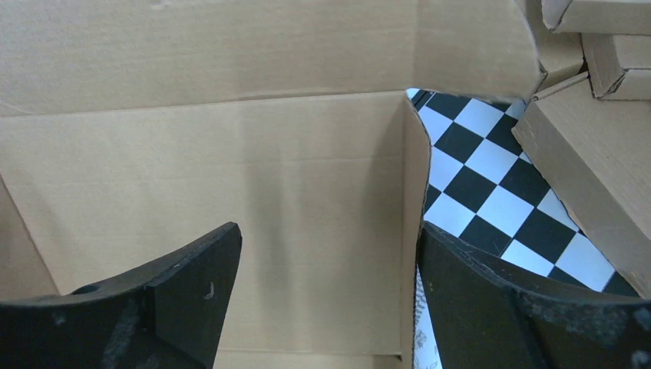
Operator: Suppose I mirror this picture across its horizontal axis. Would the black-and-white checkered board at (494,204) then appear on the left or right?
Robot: Right
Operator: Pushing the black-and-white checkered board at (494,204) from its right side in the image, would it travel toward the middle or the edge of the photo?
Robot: The middle
